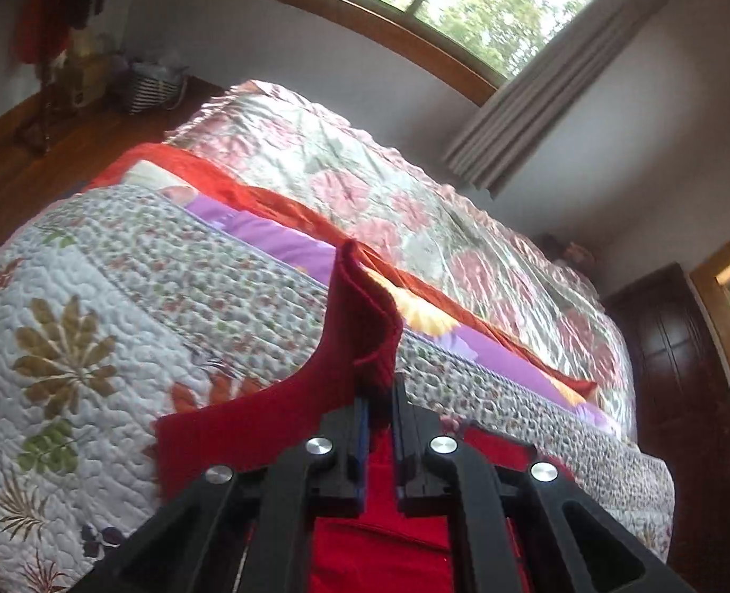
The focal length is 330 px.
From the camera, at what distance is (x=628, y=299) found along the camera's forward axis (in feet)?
4.42

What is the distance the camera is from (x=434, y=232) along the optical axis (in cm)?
106.4

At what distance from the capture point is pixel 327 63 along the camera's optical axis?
137.2 cm

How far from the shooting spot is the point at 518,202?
1.70 meters

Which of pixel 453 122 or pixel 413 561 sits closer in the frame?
pixel 413 561

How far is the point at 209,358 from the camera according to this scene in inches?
12.83

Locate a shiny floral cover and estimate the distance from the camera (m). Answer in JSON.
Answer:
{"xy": [432, 214], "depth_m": 1.112}

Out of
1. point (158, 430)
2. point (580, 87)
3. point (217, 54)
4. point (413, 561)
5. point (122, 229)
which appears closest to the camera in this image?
point (158, 430)

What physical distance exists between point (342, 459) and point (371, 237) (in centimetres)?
86.0

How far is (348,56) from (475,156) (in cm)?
84.6

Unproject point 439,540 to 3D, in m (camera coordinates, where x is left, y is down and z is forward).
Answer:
(-0.091, 0.311, 0.321)

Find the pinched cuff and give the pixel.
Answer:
(363, 325)

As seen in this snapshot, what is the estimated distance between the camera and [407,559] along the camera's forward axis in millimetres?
294

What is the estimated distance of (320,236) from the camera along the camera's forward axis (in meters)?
0.78

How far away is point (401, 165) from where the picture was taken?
1.17 metres

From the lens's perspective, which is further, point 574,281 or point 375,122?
point 375,122

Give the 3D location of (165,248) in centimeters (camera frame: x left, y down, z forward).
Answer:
(26.1, -6.2, 36.4)

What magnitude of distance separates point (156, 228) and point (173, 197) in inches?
3.11

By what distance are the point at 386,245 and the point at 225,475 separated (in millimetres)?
883
